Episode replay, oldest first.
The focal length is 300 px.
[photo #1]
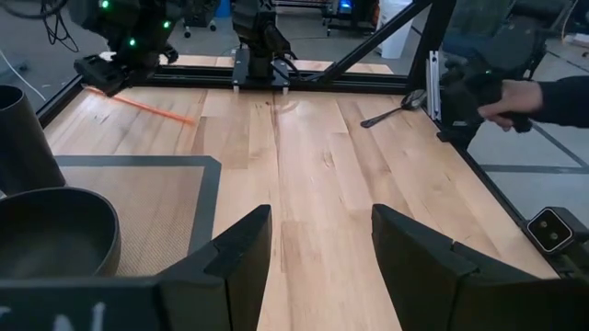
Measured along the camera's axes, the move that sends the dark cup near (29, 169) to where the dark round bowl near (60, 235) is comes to 7 cm to the right, 7 cm down and 4 cm back.
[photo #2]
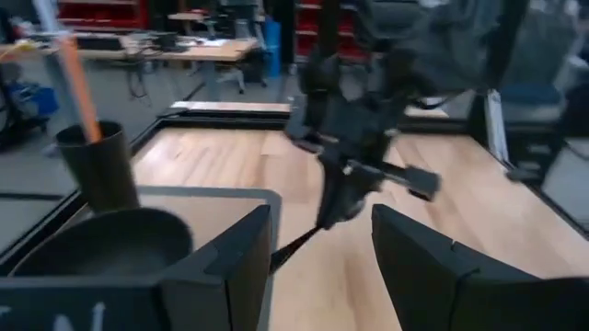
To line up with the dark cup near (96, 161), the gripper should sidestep left.
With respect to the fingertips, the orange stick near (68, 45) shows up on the left side of the frame.
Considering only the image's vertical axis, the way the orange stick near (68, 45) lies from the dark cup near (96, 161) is up.
